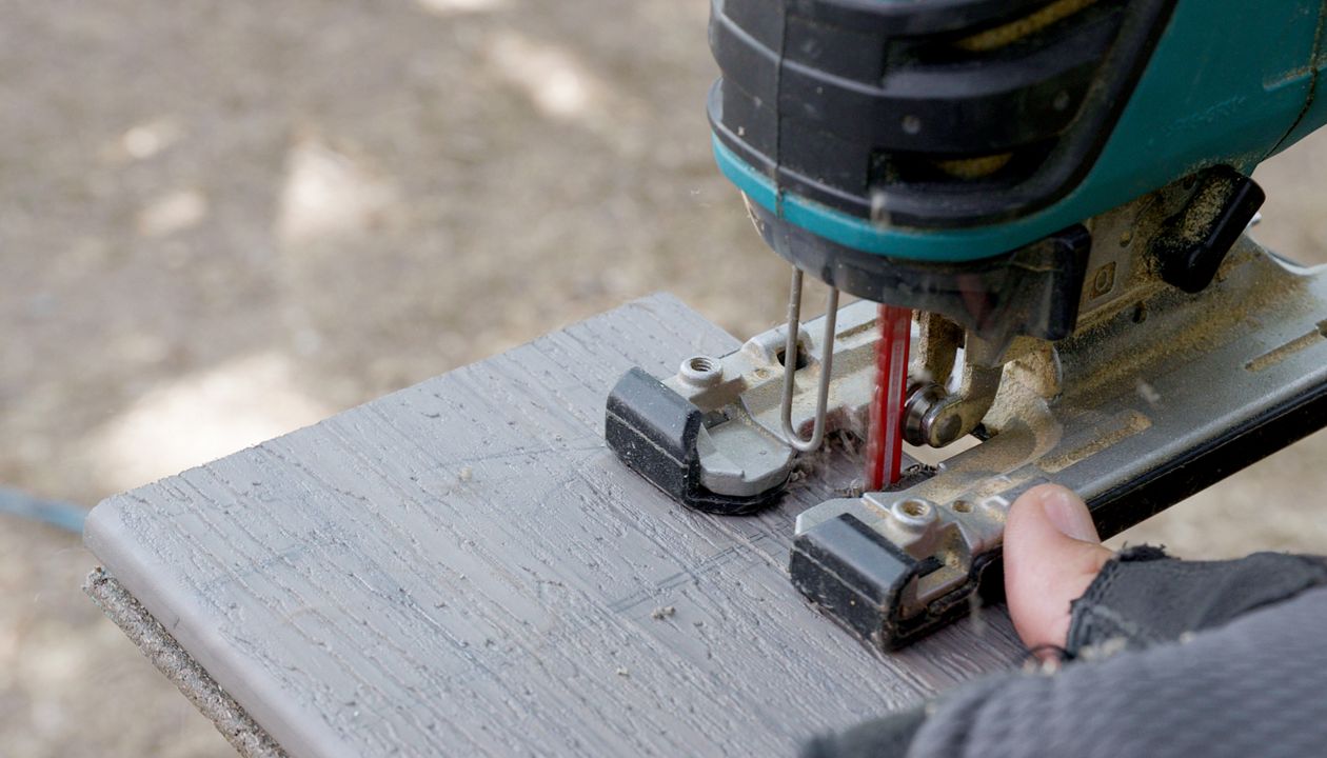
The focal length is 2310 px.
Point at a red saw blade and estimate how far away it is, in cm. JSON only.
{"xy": [888, 398], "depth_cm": 47.5}
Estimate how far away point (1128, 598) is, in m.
0.430
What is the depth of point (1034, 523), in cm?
45.6
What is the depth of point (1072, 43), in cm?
41.5
